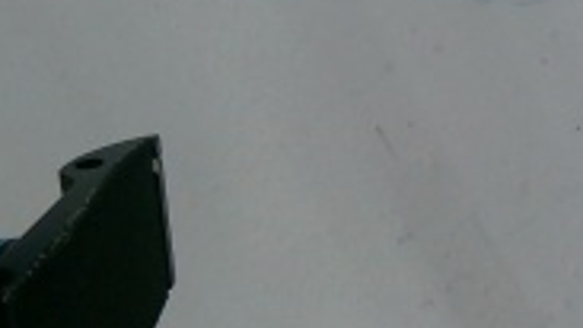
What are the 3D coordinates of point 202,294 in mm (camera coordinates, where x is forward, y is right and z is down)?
(285, -35, 52)

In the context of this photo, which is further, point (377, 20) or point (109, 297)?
point (377, 20)

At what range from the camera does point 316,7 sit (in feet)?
0.960

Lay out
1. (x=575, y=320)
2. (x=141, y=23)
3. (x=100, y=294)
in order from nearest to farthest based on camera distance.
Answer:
1. (x=100, y=294)
2. (x=575, y=320)
3. (x=141, y=23)

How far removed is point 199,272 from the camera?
286 mm

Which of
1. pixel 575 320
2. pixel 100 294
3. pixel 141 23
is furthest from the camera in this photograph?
pixel 141 23

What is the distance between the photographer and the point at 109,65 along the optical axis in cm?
29.9

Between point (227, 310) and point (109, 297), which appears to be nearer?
point (109, 297)

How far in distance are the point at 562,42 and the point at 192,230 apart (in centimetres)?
17.2

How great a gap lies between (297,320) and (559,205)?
0.115 m

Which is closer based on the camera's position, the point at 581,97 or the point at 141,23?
the point at 581,97

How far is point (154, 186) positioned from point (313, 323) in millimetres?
190

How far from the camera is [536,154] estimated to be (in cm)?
27.7

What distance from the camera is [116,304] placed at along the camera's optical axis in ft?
0.288

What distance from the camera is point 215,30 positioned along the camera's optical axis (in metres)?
0.296

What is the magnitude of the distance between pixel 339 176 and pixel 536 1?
0.113 meters

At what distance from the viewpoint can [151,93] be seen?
0.971 feet

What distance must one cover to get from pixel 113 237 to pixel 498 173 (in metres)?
0.218

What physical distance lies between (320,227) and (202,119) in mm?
66

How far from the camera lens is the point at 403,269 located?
0.912 ft

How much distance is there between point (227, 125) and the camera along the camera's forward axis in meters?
0.291

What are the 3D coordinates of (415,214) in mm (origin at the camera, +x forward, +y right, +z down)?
(280, 51, 21)

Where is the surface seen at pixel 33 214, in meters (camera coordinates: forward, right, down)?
(0.296, -0.104, 0.020)
